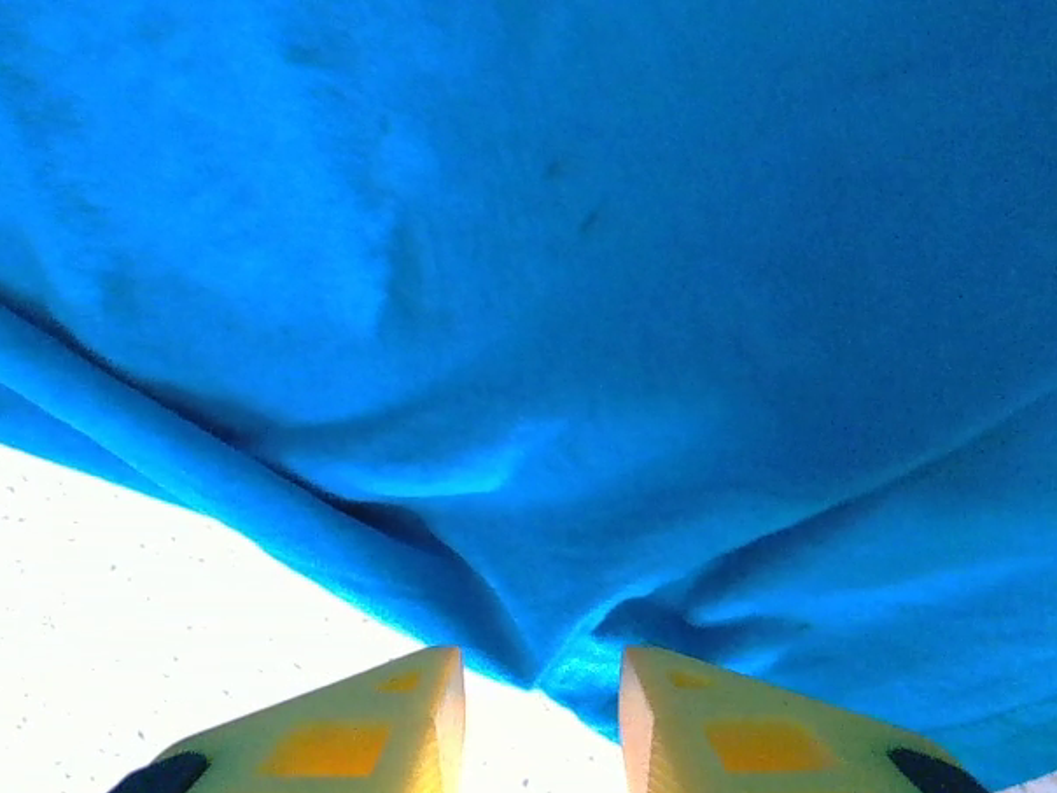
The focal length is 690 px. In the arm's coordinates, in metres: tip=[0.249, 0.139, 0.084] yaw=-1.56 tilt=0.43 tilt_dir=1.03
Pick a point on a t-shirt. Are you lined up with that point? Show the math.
T-shirt: at (634, 263)
Where the gripper would land: (640, 526)
Error right in the image ≈ -0.004 m
Error up in the image ≈ 0.054 m
Image right, in the arm's axes = (cos(yaw), sin(yaw)) = (cos(-1.56), sin(-1.56)) = (0.011, -1.000)
Image up, in the arm's axes = (-sin(yaw), cos(yaw)) = (1.000, 0.011)
Move = error right × image right + error up × image up = -0.004 × (0.011, -1.000) + 0.054 × (1.000, 0.011) = (0.054, 0.005) m
Goal = tip + move = (0.249, 0.139) + (0.054, 0.005) = (0.303, 0.144) m
Distance to move = √(0.054² + 0.005²) = 0.054 m
Lined up (within 0.02 m)? 0.054 ≥ 0.02, so no
